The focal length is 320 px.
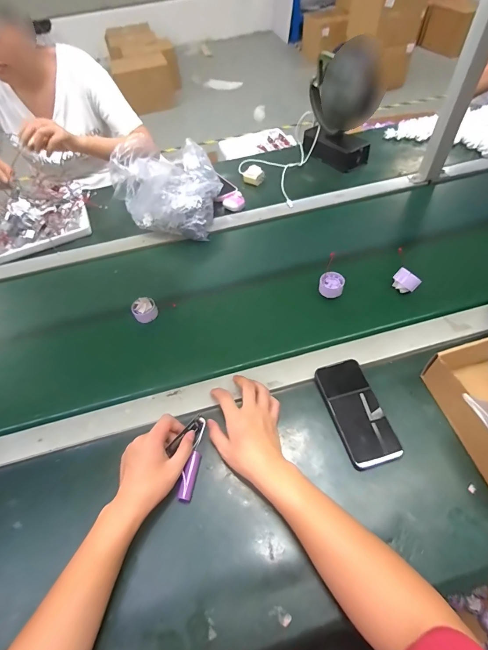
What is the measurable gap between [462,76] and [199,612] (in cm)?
104.2

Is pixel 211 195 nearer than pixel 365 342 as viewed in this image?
No

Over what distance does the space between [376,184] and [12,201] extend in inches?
37.39

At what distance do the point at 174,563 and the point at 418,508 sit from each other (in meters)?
0.329

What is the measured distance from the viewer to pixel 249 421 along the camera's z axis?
46.7 cm

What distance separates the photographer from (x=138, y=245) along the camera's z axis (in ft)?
2.615

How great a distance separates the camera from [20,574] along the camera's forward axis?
1.359 feet

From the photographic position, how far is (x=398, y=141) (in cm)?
99.9

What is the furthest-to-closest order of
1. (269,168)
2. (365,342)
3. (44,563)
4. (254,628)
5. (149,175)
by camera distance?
(269,168) > (149,175) > (365,342) > (44,563) > (254,628)

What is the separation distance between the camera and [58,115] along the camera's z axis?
3.128 feet

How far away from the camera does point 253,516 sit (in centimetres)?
43.9

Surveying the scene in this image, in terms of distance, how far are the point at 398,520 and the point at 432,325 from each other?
0.336m

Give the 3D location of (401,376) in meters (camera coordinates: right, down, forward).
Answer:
(0.265, 0.088, 0.544)

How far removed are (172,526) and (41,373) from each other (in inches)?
17.40

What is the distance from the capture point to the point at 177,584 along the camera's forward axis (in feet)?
1.333

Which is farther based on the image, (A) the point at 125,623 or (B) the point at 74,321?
(B) the point at 74,321

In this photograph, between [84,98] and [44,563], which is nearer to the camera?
[44,563]

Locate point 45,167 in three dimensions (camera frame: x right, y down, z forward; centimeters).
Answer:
(-56.8, -45.1, 92.6)

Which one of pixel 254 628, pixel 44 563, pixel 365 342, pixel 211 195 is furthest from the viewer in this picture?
pixel 211 195

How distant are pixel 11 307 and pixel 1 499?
42.1cm

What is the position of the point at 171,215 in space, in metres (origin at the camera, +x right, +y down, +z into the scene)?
(-0.169, -0.258, 0.758)

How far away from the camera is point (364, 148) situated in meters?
0.885

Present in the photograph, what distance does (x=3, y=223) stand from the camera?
79.1 cm
